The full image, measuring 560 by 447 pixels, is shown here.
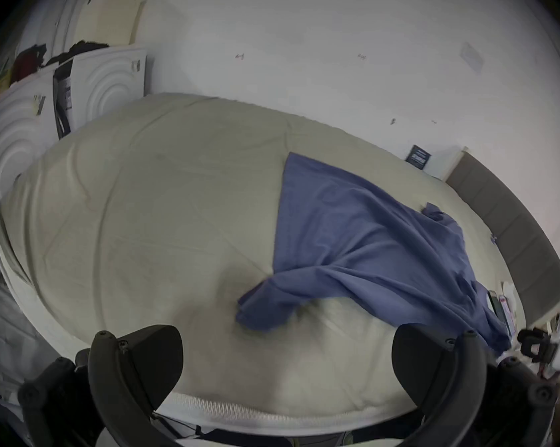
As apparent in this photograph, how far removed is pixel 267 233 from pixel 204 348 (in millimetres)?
165

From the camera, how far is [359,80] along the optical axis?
2.641 feet

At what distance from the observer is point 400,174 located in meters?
0.654

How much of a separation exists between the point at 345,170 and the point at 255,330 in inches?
16.45

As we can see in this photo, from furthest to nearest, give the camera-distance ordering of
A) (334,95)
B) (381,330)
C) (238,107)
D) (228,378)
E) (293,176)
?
(334,95), (238,107), (293,176), (381,330), (228,378)

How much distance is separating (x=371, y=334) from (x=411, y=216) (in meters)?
0.328

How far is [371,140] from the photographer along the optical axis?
1027mm

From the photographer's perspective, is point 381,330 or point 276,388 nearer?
point 276,388

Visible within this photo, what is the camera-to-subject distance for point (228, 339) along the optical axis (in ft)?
0.502

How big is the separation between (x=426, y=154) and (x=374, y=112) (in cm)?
50.1

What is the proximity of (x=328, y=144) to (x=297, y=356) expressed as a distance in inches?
25.35

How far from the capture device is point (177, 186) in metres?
0.279

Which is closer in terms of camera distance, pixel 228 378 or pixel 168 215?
pixel 228 378

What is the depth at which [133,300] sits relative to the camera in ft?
0.488

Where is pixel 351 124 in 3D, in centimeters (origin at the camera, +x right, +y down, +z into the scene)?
(42.0, -60.3, 98.4)

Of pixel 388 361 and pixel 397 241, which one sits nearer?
pixel 388 361

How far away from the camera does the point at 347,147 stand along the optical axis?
684 millimetres

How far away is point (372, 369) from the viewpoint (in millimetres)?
151

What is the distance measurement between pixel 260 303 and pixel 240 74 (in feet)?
3.890

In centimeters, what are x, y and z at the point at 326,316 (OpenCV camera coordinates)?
(5.2, 10.5, 19.2)

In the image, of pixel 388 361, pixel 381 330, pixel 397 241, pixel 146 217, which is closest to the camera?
pixel 388 361

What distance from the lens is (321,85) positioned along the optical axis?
865 mm

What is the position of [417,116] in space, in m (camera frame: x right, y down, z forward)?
(0.845, -0.693, 0.858)
